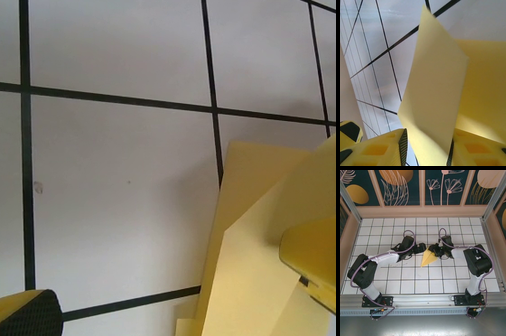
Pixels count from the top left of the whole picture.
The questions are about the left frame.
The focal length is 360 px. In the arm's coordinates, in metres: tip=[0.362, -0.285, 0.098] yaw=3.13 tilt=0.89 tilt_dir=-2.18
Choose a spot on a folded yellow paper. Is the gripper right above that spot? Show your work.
Folded yellow paper: pixel (250, 320)
Going straight down, the gripper lands at: (116, 287)
Error right in the image ≈ 0.062 m
Error up in the image ≈ -0.016 m
Image right, in the arm's axes = (cos(yaw), sin(yaw)) = (cos(3.13), sin(3.13)) = (-1.000, 0.012)
Image up, in the arm's axes = (-sin(yaw), cos(yaw)) = (-0.012, -1.000)
Move = error right × image right + error up × image up = 0.062 × (-1.000, 0.012) + (-0.016) × (-0.012, -1.000) = (-0.062, 0.017) m
New position = tip + move = (0.362, -0.285) + (-0.062, 0.017) = (0.300, -0.268) m
Distance to move = √((-0.062)² + 0.017²) = 0.064 m
Lined up (within 0.02 m)? 0.064 ≥ 0.02, so no
